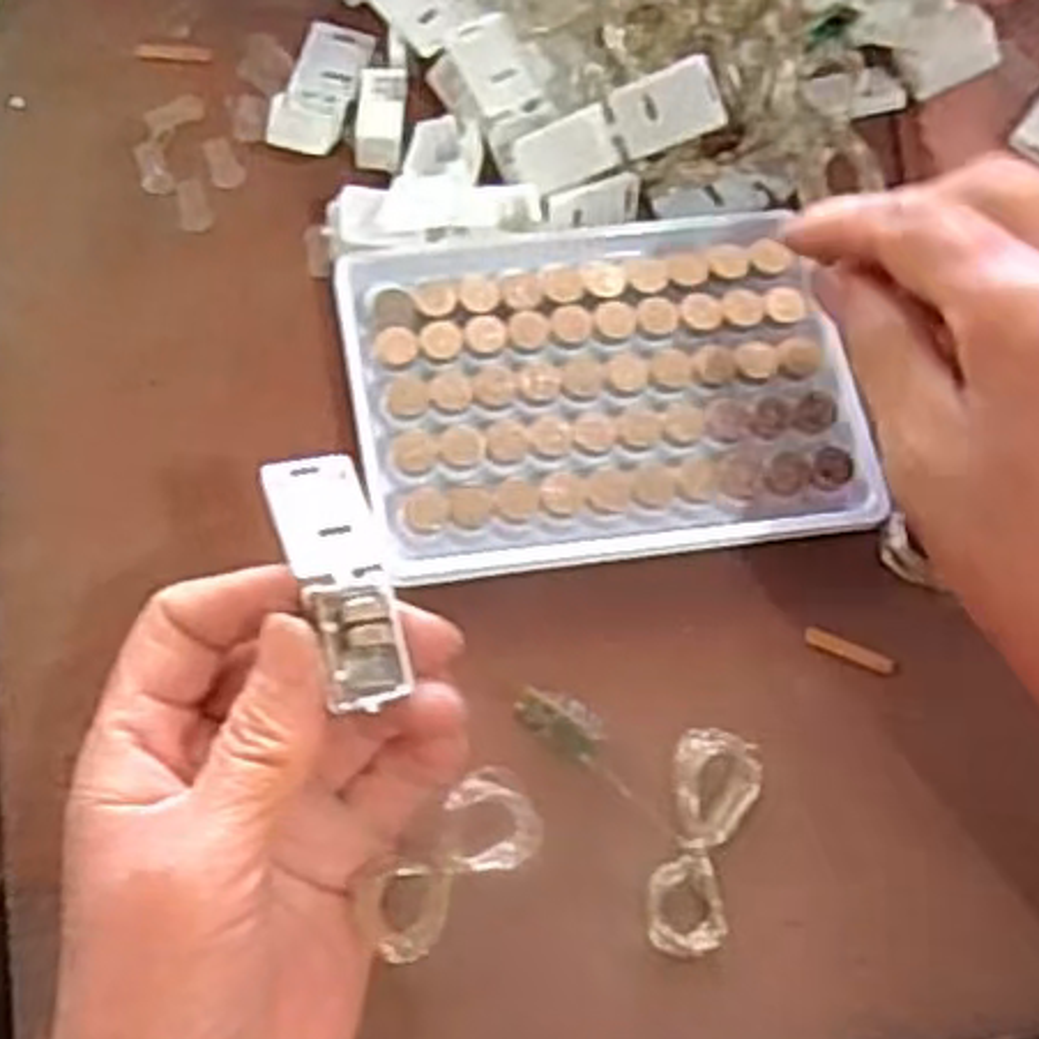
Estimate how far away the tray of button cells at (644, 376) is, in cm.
35.0
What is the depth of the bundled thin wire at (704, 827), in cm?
30.9
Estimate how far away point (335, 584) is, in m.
0.270
